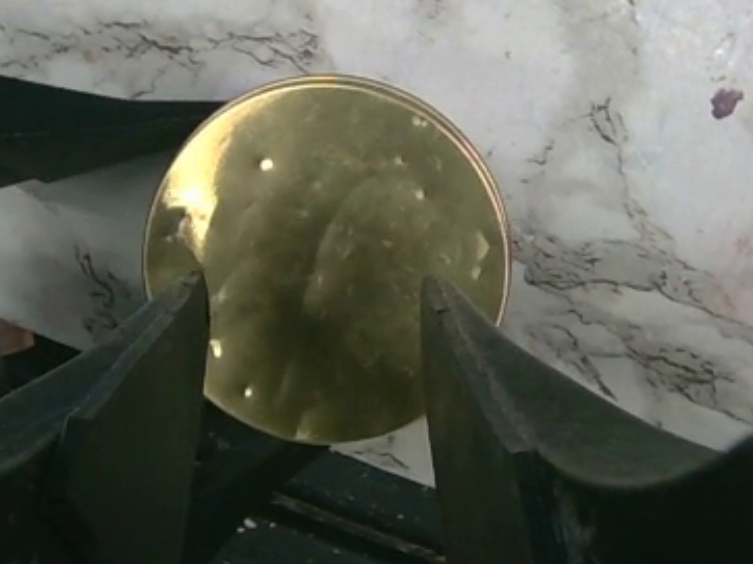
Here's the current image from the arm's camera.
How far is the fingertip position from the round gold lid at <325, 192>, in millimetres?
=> Around 35 mm, I'd say.
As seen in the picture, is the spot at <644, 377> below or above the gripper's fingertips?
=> In the picture, the spot at <644, 377> is below the gripper's fingertips.
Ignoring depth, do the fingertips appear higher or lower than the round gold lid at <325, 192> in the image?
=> The fingertips are lower in the image.
